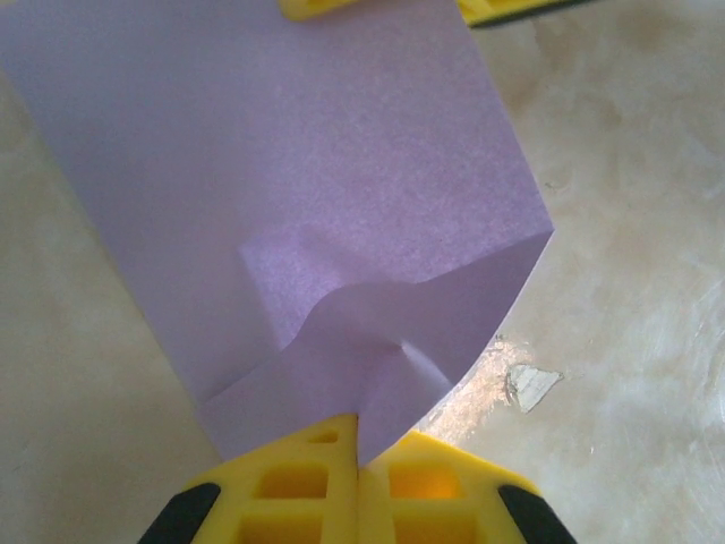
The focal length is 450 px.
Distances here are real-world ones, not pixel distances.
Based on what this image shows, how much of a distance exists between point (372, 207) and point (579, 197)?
0.220 ft

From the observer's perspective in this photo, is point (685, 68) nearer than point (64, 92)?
No

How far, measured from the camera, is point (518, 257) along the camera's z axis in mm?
131

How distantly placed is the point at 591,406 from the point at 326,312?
84 millimetres

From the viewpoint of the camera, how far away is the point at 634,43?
5.99 inches

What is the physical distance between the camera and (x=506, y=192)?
134mm

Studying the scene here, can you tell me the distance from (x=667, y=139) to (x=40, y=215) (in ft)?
0.623

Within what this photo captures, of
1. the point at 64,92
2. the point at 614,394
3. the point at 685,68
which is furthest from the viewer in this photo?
the point at 685,68

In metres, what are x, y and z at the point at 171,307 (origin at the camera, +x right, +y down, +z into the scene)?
(-0.045, 0.008, 0.110)

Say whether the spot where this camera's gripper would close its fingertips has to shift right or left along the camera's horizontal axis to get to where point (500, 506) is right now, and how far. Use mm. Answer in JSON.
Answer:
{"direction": "right", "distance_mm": 18}

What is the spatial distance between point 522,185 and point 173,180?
0.100 metres

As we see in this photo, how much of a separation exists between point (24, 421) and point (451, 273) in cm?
11.1

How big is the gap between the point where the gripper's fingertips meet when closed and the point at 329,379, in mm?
22

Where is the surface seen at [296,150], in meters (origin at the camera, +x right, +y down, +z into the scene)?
(-0.016, -0.035, 0.123)

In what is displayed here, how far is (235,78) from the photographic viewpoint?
120mm

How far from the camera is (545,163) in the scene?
0.138 metres

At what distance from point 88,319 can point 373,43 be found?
108mm

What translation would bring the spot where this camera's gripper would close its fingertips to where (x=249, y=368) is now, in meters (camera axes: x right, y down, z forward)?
(-0.028, -0.011, 0.019)

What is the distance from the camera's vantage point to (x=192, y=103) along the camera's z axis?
11.6 centimetres

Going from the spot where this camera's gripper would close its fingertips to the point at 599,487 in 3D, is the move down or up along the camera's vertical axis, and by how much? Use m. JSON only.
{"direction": "down", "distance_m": 0.027}

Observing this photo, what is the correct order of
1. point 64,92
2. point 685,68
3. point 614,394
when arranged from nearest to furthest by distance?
point 64,92, point 614,394, point 685,68

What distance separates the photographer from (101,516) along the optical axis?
10.1 centimetres

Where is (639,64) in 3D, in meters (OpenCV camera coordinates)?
(0.098, -0.073, 0.151)

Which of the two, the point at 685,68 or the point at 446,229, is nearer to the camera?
the point at 446,229

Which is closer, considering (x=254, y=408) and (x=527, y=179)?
(x=254, y=408)

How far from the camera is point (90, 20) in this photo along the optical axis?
113mm

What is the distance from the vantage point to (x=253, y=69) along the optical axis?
122 mm
